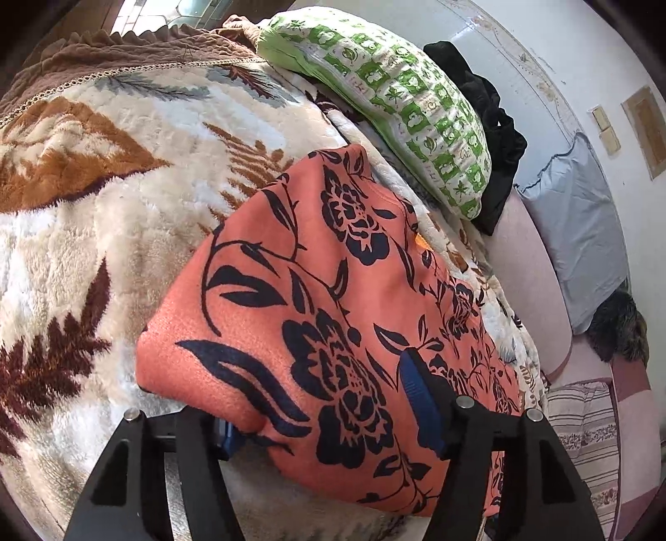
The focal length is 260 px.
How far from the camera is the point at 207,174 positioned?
143 mm

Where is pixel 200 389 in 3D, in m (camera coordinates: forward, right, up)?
(0.063, -0.038, -0.030)

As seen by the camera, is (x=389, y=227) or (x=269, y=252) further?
(x=389, y=227)

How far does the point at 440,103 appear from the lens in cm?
29.8

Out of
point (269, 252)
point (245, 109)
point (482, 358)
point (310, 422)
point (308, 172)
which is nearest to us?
point (310, 422)

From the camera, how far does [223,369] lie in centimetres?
6.7

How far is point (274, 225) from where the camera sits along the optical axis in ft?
0.404

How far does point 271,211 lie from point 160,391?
0.099 m

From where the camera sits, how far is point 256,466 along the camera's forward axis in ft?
0.290

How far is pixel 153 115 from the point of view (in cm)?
12.7

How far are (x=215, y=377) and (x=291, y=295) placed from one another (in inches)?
1.87

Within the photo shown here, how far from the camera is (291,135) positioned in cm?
23.5

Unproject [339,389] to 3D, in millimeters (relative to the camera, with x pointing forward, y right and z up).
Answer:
(91, 3, -39)

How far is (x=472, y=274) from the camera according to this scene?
40.3 centimetres

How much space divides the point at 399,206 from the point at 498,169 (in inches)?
18.47

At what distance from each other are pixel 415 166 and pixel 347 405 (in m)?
0.403

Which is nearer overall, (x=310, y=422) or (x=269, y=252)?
(x=310, y=422)
